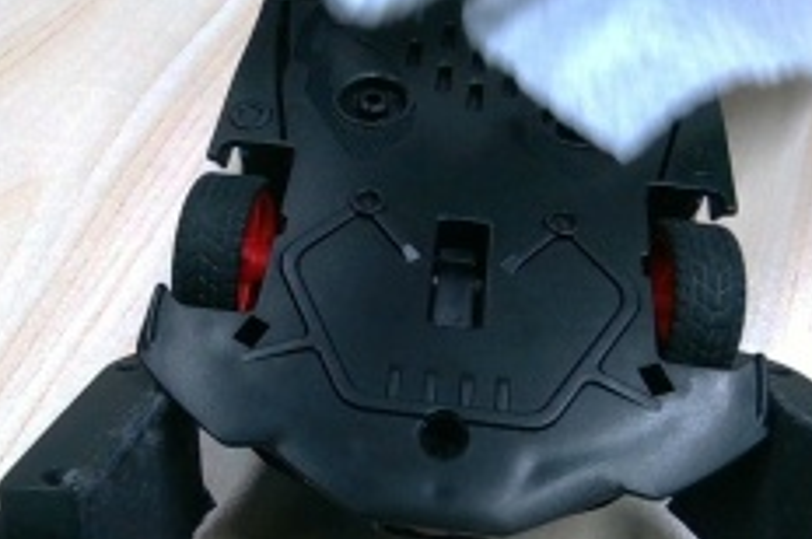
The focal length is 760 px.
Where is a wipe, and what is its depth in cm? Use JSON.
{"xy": [628, 19], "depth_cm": 10.5}
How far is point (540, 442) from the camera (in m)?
0.071
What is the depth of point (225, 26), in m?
0.163
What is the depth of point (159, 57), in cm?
15.9
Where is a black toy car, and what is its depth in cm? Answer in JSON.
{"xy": [442, 323], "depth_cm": 7.8}
